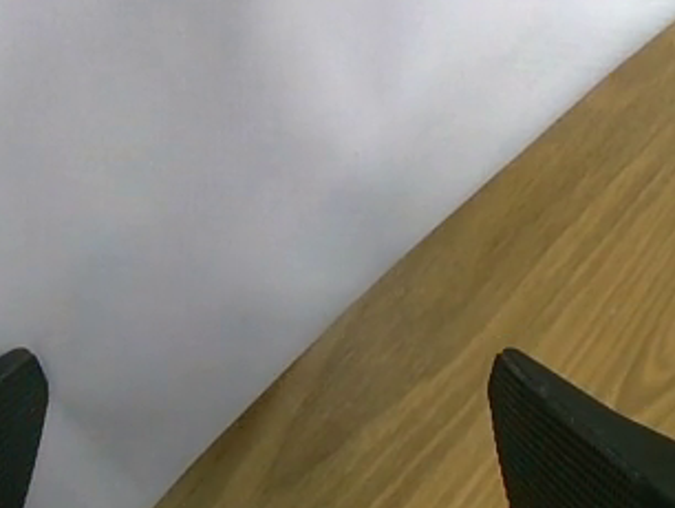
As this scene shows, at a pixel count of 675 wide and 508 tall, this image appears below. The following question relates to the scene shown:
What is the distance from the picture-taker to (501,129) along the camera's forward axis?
172mm

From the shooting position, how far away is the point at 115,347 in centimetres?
15.0

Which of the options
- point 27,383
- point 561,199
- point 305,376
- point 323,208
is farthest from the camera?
point 561,199

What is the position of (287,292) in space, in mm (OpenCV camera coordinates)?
(-9, 7, 161)

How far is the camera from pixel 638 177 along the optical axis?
8.63 inches

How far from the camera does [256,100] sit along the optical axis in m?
0.153

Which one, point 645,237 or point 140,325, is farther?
point 645,237

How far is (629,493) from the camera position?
0.294 ft

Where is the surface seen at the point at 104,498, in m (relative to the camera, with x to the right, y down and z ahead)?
(-0.043, 0.045, 0.156)

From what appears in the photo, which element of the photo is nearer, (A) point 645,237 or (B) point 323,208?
(B) point 323,208

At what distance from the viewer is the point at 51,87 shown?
139mm

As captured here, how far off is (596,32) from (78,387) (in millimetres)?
121

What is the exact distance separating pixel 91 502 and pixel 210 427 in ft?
0.085

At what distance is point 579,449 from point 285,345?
0.073 m

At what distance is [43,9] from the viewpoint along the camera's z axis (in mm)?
137

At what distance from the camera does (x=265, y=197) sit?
156mm

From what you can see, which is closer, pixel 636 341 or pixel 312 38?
pixel 312 38

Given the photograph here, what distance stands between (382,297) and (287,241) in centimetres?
3.6

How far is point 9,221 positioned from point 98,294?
1.9cm

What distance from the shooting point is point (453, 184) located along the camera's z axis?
17.1 centimetres

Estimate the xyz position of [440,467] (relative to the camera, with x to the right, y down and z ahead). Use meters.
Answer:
(0.024, 0.049, 0.201)

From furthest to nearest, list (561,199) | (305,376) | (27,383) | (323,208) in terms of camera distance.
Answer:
(561,199), (305,376), (323,208), (27,383)

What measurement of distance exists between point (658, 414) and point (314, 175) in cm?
13.1
